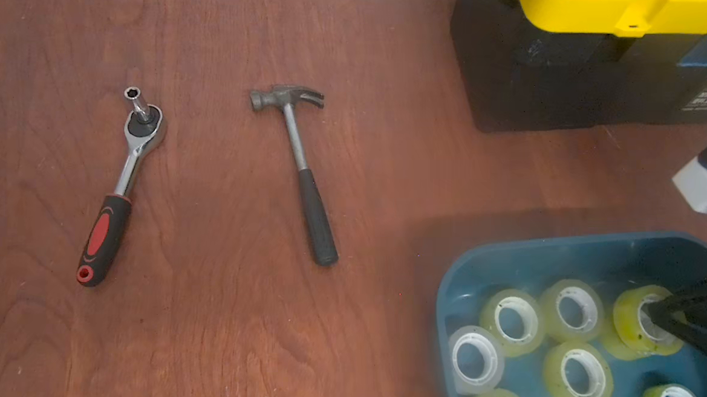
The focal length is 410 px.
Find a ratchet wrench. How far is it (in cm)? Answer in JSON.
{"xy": [146, 119], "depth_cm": 34.6}
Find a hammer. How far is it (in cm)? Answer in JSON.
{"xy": [283, 97], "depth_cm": 37.6}
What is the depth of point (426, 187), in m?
0.379
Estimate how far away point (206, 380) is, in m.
0.293
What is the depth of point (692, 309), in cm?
28.2
